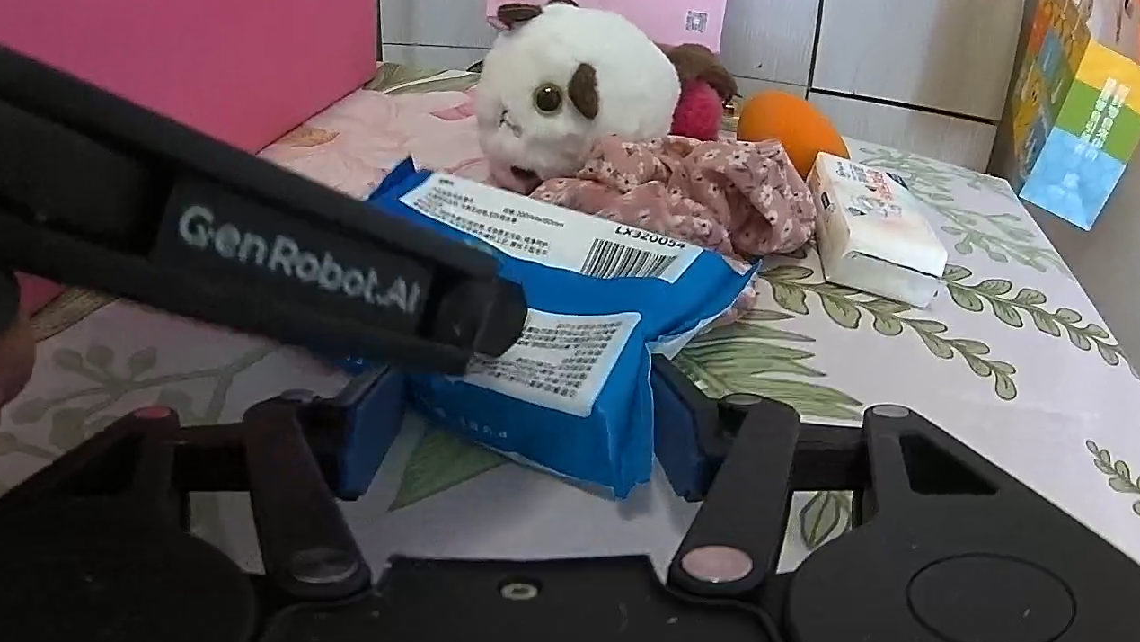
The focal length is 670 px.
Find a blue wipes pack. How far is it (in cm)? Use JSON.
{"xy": [614, 295], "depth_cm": 15.4}
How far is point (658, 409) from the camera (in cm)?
12.7
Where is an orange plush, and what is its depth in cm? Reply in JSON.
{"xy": [783, 116], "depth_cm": 27.9}
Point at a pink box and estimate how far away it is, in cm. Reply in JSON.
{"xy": [234, 22], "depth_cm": 26.0}
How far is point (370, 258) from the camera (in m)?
0.08
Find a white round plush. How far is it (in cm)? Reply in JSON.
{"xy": [529, 145], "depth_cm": 24.2}
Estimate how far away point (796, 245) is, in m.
0.21
